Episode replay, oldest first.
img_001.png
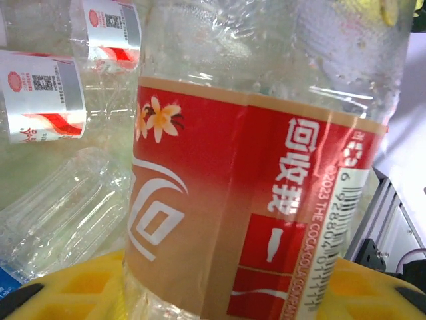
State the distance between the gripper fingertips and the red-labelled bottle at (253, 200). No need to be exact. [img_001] About 49 mm.
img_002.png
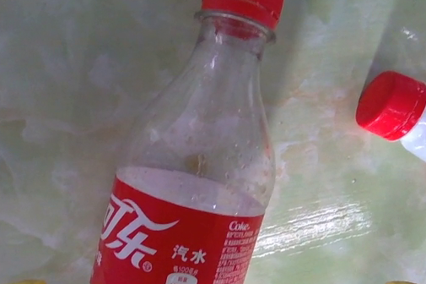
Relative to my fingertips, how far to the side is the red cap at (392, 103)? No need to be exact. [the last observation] Right: 80 mm.
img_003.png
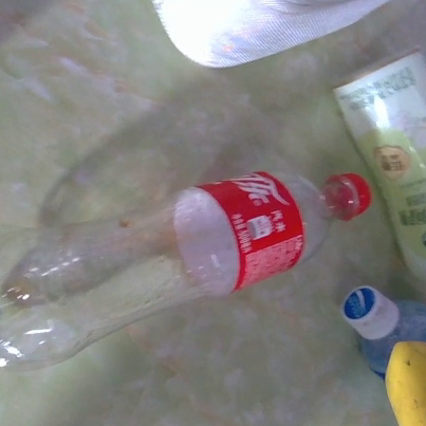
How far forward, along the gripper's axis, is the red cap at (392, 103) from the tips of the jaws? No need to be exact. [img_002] About 78 mm.
